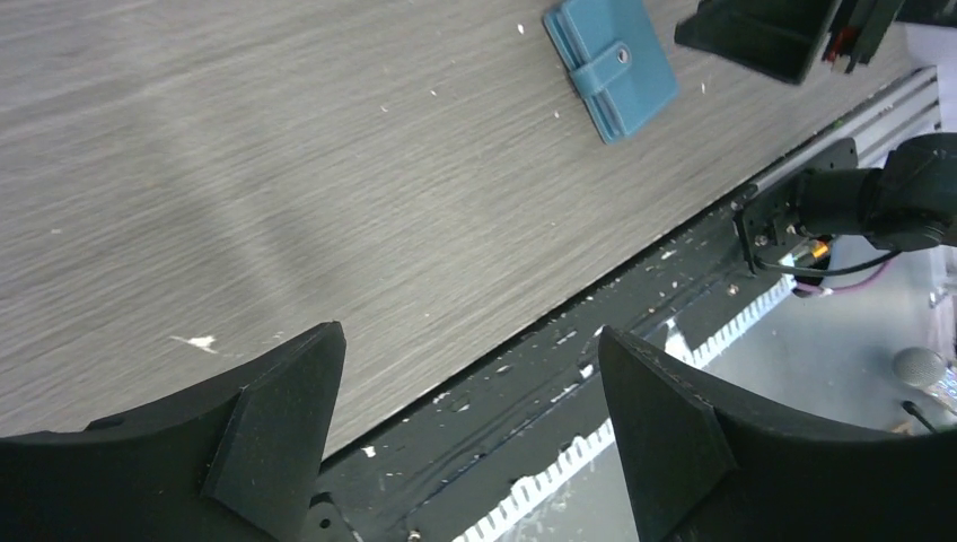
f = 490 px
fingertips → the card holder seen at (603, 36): 278 mm
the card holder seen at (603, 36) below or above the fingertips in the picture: above
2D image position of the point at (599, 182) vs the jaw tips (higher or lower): higher
